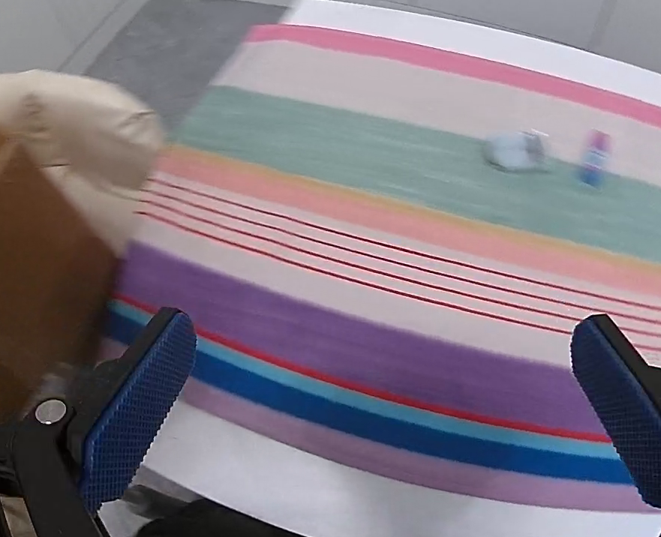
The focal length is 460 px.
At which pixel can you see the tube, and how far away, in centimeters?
[594,158], 37.2 centimeters

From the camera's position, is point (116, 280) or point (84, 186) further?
point (84, 186)

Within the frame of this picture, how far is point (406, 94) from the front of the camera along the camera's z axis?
17.06 inches

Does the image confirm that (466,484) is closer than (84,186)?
Yes

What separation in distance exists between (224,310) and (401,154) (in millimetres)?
207

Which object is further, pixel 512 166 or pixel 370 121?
pixel 370 121

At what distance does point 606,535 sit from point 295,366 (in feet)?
0.92

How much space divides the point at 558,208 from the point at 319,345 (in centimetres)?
23.5

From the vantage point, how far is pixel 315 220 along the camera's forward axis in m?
0.39

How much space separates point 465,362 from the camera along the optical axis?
335mm

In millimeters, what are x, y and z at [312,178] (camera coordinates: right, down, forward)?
(-16, -79, 408)

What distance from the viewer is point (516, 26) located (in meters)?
0.93

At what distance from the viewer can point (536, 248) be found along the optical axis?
1.181 ft

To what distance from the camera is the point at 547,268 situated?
1.156ft

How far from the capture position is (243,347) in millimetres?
359

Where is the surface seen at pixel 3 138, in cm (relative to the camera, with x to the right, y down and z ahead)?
(-23.8, -7.9, 26.2)

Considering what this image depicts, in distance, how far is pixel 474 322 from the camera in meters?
0.34

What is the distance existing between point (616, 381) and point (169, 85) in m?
1.23
